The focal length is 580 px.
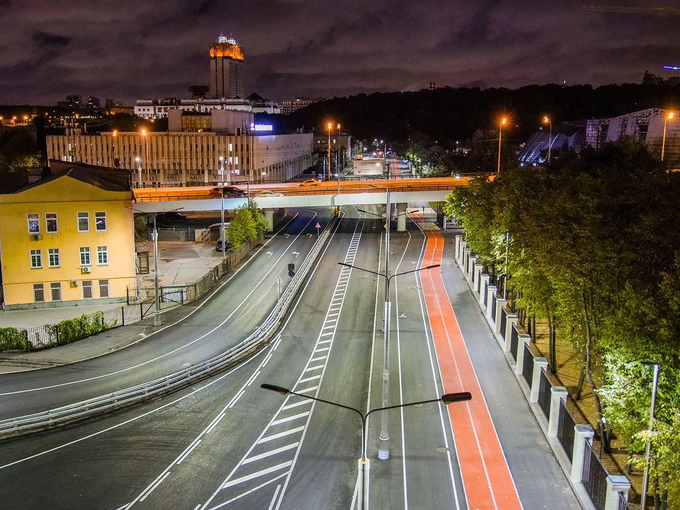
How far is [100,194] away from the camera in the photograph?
4085 centimetres

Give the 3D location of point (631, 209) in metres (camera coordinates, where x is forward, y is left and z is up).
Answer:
(22.36, -11.10, 1.75)

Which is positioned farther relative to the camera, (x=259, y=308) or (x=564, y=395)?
(x=259, y=308)

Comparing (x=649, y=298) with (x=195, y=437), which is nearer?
(x=649, y=298)

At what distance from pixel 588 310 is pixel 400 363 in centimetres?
1122

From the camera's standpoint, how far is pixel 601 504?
17.6 m

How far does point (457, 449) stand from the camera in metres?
21.8

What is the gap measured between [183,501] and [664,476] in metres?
14.3

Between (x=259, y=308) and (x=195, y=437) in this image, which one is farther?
(x=259, y=308)

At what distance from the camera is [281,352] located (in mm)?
31925

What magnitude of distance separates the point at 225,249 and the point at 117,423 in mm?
34331

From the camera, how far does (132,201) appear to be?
4887cm

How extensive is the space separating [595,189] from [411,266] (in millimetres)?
27442

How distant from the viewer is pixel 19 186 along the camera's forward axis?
57051 mm

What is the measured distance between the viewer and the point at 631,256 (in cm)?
1956

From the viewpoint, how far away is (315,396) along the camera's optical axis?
87.0 ft

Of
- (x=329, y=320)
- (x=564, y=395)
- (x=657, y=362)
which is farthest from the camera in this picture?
(x=329, y=320)

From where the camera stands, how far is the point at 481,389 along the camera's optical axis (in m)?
26.9

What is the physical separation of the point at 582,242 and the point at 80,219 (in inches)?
1321

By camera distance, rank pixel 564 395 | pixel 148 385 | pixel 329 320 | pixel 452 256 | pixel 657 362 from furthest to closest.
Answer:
pixel 452 256
pixel 329 320
pixel 148 385
pixel 564 395
pixel 657 362

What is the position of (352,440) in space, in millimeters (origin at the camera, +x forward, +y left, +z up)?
(22624, -498, -7222)

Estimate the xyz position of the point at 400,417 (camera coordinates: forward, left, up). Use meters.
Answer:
(24.49, -2.55, -6.84)

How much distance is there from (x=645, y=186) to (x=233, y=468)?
1861cm
